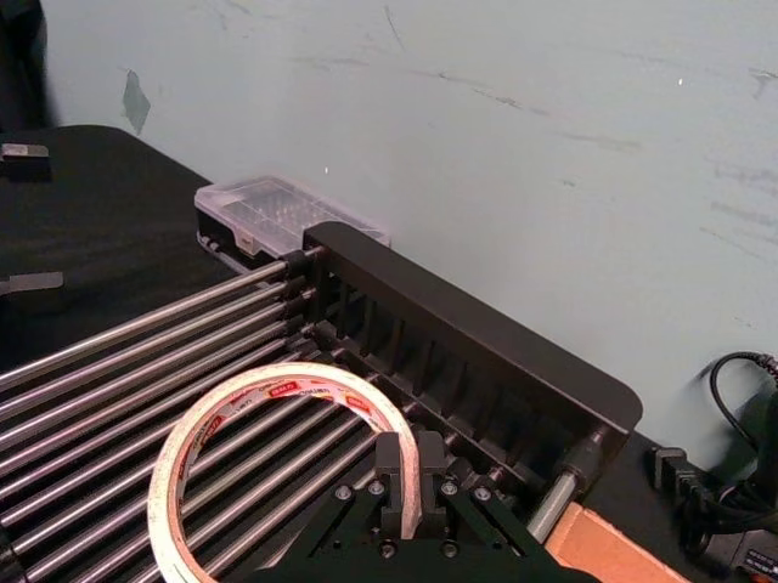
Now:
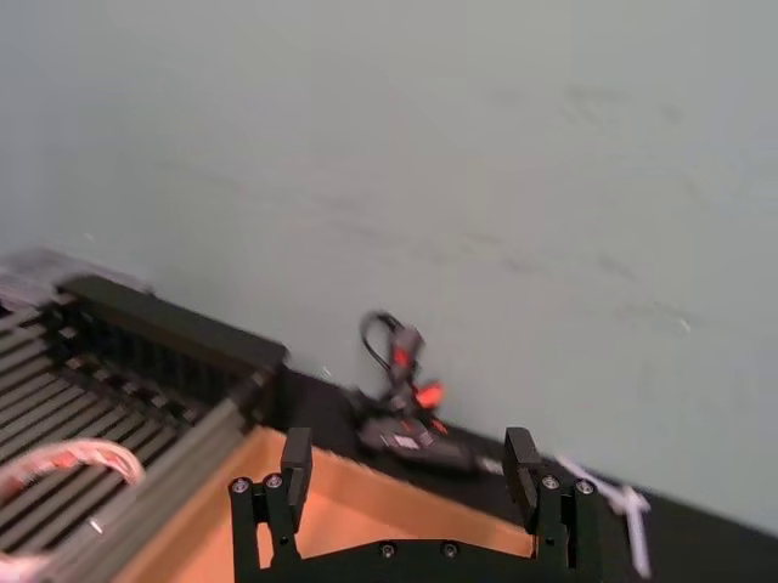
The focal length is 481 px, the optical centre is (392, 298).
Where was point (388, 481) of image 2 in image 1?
out of view
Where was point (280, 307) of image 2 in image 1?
[572, 304]
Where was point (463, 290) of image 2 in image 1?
out of view
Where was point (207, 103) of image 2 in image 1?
out of view
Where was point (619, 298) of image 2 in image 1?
out of view
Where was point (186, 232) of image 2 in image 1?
[457, 180]
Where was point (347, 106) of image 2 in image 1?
out of view
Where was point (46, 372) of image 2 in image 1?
[279, 337]
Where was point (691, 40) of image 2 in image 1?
out of view
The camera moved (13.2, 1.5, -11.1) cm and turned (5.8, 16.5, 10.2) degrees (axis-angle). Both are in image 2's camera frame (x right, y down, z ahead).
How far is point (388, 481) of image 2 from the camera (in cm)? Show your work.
In image 1: out of view, so can't triangulate
Estimated depth ≈ 31.6 cm
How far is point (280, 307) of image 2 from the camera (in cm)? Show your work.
In image 1: (572, 304)
Lens distortion: small
With the camera's turn undone = (572, 304) rotated by (-5.8, -16.5, -10.2) degrees = (429, 333)
Disparity in x = 429 - 280 = 149 px
Pixels from centre = 429 - 392 = 37 px
Depth = (focal length · move right - pixels from centre · move ahead) / disparity = (481 · 13.2 - 37 · (-11.1)) / 149 = (6349.2 - (-410.7)) / 149 = 6759.9 / 149 = 45.4 cm
